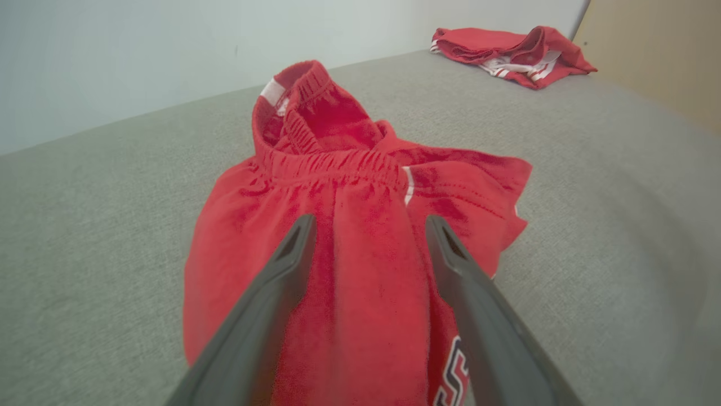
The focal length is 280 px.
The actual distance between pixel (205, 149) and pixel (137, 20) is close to 33.3 cm.
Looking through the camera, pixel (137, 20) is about 37.6 cm away.
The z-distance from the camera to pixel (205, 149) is 23.3 cm.
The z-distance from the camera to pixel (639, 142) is 29.0 cm.
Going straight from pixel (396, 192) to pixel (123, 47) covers 51.7 cm.
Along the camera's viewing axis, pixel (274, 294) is 7.1 cm out.
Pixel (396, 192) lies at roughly 12.1 cm from the camera.
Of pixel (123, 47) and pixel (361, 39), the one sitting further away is pixel (361, 39).
